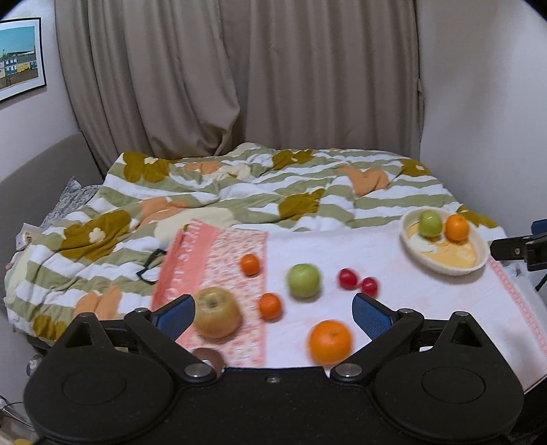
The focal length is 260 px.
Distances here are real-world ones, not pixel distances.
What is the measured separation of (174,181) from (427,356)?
1.114 m

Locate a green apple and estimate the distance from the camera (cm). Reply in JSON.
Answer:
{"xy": [303, 281], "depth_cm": 35.9}

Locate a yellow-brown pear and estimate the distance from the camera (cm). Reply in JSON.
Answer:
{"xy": [216, 317], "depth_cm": 30.9}

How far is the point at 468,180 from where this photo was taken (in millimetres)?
938

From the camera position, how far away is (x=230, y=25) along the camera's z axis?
100.2 cm

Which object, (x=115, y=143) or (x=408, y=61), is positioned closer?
(x=408, y=61)

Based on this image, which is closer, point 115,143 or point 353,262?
point 353,262

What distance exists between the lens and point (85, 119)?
1.149 meters

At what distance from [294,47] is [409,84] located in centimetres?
70.5

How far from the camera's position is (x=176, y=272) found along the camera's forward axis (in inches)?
17.20

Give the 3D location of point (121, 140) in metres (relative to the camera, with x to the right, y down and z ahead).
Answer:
(-0.960, -0.620, 1.313)

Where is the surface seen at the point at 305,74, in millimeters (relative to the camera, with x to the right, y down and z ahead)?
(176, -923, 1216)

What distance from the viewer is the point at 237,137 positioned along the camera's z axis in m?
1.424

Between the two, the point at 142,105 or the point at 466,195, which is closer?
the point at 466,195

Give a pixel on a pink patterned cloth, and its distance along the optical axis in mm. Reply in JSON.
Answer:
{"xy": [222, 253], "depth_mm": 475}

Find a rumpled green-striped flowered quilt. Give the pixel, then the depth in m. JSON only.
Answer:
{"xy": [239, 185], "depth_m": 1.022}

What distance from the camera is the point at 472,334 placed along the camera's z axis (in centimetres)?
7.0

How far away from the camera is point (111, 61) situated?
0.980 metres

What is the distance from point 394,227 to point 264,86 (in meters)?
1.145

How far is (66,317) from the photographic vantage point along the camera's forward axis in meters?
0.592

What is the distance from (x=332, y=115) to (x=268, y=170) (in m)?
0.556
